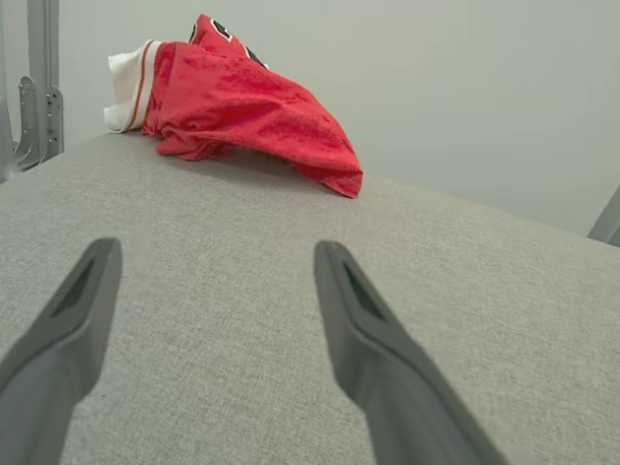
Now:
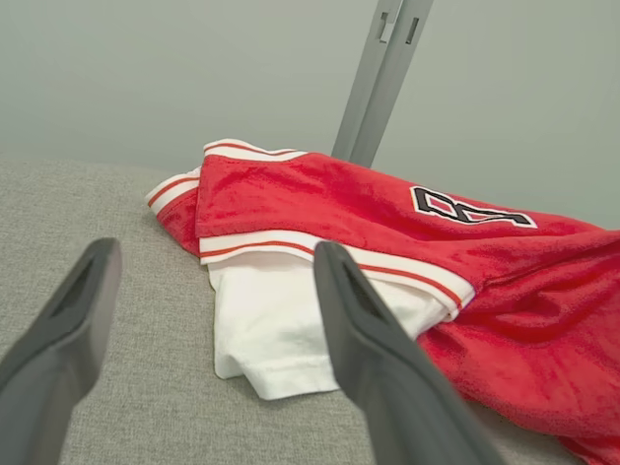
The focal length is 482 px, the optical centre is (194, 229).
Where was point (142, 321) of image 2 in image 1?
[466, 301]
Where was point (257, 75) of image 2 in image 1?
[535, 123]
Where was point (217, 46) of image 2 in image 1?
[498, 90]
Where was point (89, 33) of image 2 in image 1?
[374, 65]
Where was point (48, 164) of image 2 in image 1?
hidden
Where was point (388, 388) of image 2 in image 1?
on the gripper
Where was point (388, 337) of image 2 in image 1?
on the gripper
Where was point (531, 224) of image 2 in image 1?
out of view
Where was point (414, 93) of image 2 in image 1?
out of view
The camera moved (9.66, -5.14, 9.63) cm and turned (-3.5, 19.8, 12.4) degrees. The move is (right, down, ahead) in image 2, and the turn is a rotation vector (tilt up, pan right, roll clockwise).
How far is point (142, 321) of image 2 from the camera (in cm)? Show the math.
In image 1: (466, 301)
Lens distortion: small
With the camera's turn undone = (466, 301) rotated by (3.5, -19.8, -12.4) degrees = (281, 228)
Disparity in x = 281 − 142 = 139 px
Pixels from centre = 281 − 194 = 87 px
Depth = (focal length × move right − pixels from centre × move ahead) ÷ disparity = (482 × 9.66 − 87 × 9.63) ÷ 139 = (4656.12 − 837.81) ÷ 139 = 3818.31 ÷ 139 = 27.5 cm
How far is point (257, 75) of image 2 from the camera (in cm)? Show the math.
In image 1: (535, 123)
Lens distortion: too large to triangulate
Depth ≈ 68.8 cm
